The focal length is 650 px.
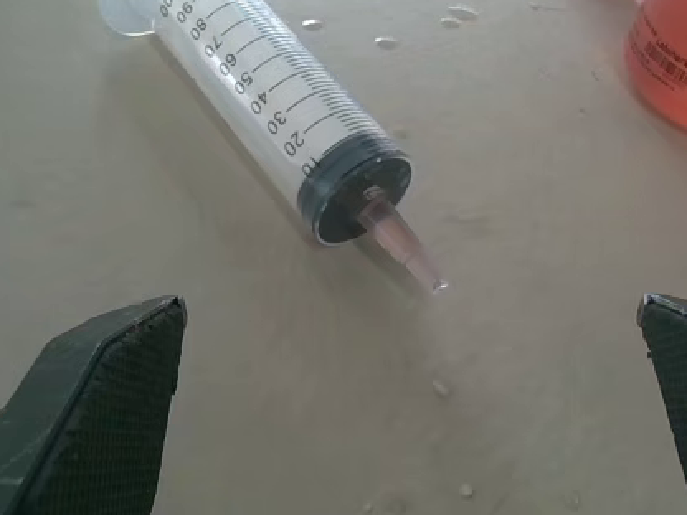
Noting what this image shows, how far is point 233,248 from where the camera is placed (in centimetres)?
20.7

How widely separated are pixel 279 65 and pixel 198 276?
7.1cm

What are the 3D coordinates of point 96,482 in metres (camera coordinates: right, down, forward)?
(-0.025, 0.023, 0.067)

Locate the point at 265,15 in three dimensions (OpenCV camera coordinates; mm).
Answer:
(-26, -81, 224)

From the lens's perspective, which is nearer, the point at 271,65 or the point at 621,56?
the point at 271,65

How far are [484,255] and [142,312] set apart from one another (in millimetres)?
144

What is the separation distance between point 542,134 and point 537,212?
0.042 meters

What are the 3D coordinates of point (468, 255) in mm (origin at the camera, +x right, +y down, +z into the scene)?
(41, 0, 212)

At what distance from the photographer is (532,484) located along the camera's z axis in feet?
0.534

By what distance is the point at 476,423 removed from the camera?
17.4 centimetres

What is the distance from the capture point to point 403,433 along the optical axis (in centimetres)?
17.0

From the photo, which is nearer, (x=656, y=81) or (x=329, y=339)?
(x=329, y=339)

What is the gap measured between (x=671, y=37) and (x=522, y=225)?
0.100 m

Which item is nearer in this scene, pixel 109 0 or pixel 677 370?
pixel 677 370

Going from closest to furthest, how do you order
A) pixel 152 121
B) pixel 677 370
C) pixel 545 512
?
pixel 677 370, pixel 545 512, pixel 152 121

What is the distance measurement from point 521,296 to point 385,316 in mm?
44

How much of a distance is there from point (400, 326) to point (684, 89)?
154mm

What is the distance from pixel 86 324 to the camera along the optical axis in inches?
3.42

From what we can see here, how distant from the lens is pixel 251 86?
0.680ft

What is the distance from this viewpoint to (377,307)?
0.197 m

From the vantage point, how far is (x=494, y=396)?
180mm

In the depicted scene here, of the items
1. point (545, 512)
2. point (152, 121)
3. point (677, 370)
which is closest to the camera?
point (677, 370)

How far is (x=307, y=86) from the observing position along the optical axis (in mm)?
203
